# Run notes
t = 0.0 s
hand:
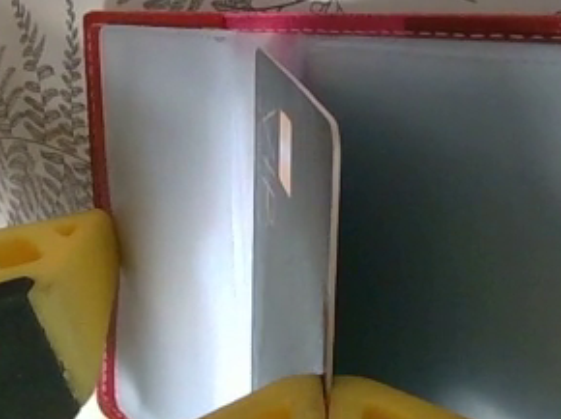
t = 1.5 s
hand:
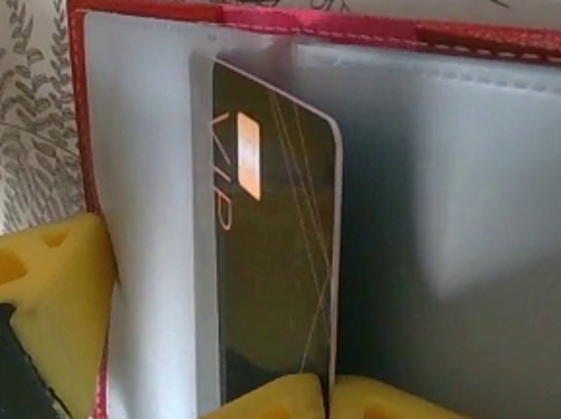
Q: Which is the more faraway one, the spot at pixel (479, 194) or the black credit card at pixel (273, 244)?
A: The black credit card at pixel (273, 244)
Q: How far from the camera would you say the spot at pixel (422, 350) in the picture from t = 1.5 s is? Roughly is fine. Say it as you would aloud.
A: Ten centimetres
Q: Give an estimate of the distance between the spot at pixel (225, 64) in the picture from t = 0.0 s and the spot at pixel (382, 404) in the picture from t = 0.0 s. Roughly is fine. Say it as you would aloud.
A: Eight centimetres
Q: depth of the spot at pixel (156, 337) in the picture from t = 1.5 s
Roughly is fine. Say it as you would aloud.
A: Fifteen centimetres
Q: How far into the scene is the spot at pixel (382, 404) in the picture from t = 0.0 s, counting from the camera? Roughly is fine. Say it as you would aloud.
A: Eight centimetres
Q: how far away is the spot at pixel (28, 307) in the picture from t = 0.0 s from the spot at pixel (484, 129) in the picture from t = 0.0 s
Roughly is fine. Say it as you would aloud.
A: Ten centimetres
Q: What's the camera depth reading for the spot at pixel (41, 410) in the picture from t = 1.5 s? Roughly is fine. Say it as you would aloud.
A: Fourteen centimetres
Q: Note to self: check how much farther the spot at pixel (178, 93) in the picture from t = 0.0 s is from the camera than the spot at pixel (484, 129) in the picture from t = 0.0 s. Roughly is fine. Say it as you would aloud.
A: Six centimetres
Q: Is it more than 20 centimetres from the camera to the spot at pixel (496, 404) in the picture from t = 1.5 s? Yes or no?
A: No
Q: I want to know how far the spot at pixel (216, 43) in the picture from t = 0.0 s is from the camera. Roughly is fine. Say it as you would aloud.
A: Fourteen centimetres
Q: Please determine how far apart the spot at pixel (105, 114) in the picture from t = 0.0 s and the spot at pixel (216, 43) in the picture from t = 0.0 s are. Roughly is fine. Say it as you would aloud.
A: Five centimetres
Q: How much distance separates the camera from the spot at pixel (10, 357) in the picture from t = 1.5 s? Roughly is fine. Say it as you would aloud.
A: Thirteen centimetres
